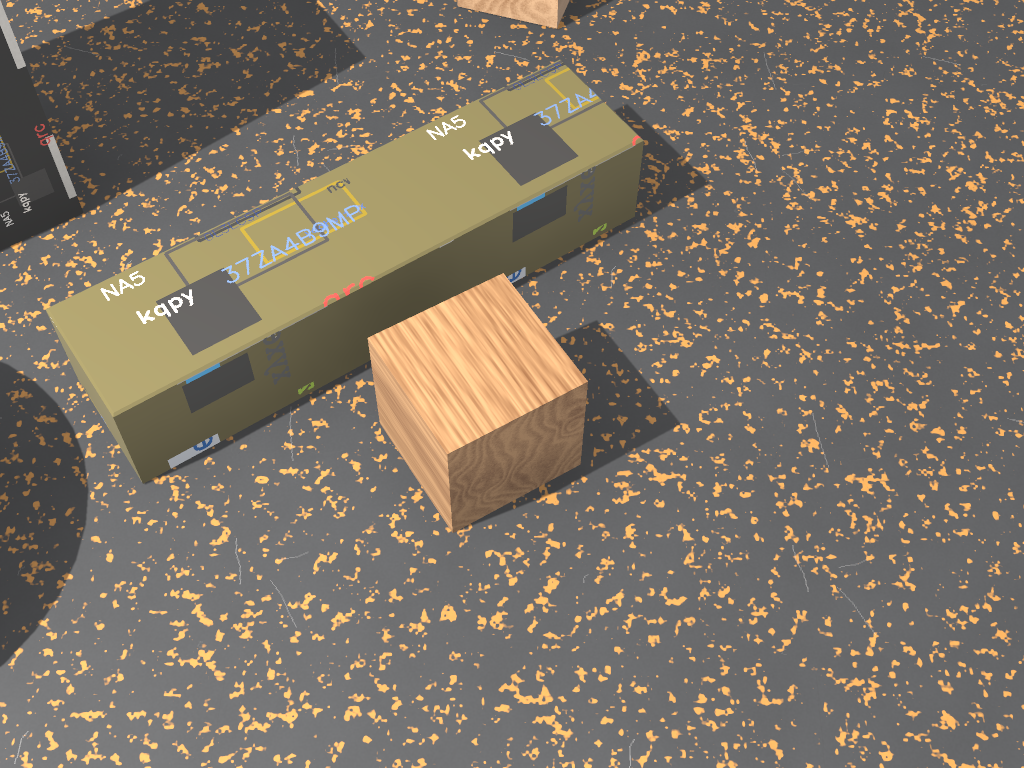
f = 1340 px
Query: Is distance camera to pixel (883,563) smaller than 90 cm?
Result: yes
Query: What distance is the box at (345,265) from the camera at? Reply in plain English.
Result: Maybe 40.5 cm.
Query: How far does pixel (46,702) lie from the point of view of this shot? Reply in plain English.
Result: It's about 36.8 cm away.
